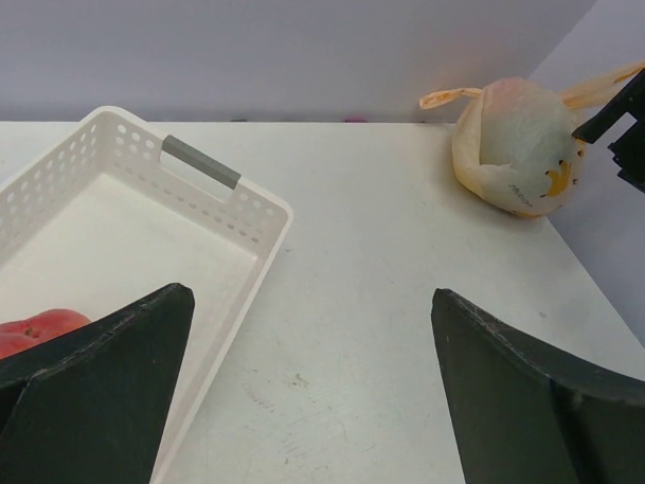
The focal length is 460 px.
(1) what is distance between point 314,38 and point 272,55
In cm, please.
Solution: 5.6
(2) Distance from camera: which is greater, point 314,38 or point 419,83?
Solution: point 419,83
(3) Work out how far point 272,55 is from the camera's viewpoint. In cm, please.
Solution: 56.6
